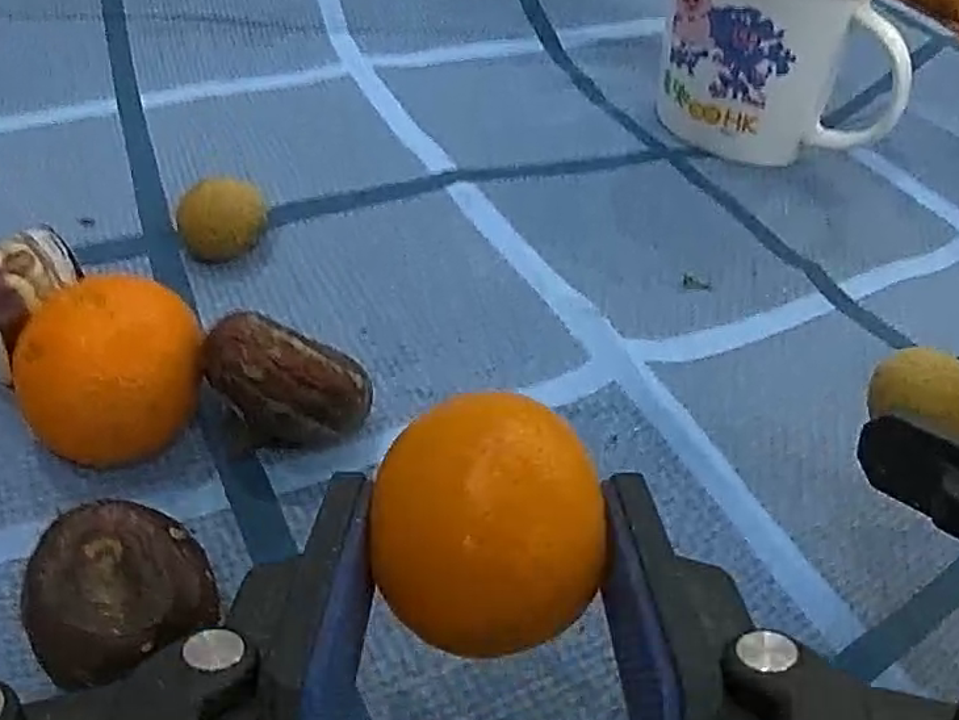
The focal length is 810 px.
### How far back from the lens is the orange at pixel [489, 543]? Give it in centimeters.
10.0 centimeters

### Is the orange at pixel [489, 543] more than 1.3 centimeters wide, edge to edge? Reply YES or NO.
YES

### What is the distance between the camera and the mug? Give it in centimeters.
29.6 centimeters

